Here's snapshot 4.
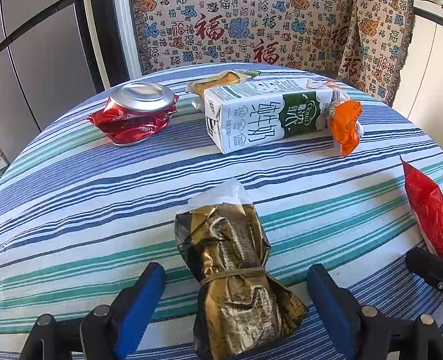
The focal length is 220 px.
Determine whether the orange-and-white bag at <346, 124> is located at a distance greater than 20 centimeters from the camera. Nope
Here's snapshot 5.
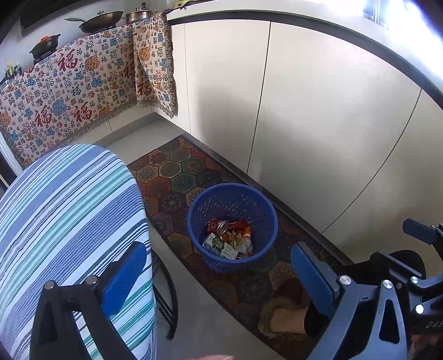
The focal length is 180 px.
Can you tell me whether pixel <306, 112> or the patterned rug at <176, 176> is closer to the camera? pixel <306, 112>
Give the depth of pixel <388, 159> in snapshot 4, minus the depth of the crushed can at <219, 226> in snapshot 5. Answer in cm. -47.1
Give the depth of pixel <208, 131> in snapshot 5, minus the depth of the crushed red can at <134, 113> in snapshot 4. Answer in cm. 67.3
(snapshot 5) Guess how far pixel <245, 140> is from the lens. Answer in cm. 70.5
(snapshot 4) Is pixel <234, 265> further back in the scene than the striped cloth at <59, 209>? Nope
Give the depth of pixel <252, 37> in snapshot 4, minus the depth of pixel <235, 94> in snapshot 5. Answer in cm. 18.4
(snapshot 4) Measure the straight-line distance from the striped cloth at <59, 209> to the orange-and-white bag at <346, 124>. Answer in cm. 25.5
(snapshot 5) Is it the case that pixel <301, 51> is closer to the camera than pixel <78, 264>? Nope
